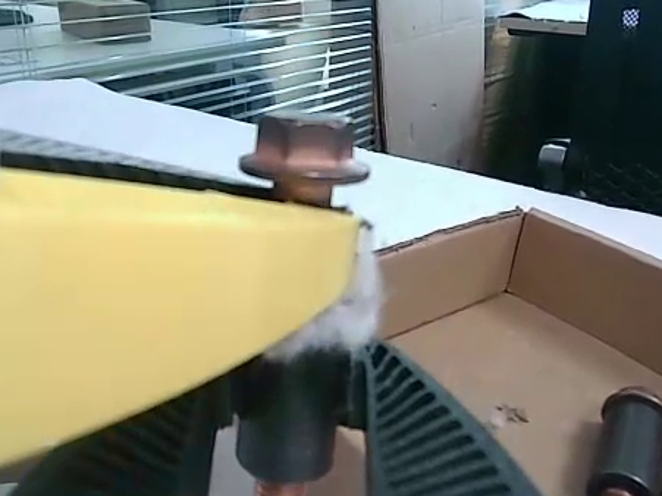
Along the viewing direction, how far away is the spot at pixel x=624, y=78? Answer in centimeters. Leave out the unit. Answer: 68.9
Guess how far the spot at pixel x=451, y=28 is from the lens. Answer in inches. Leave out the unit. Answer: 51.9
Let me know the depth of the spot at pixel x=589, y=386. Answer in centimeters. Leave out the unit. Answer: 25.3
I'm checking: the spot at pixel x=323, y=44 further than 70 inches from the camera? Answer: No
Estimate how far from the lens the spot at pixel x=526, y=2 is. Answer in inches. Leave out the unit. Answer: 59.1
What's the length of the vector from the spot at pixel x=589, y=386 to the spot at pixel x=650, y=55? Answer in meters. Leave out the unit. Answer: 0.526
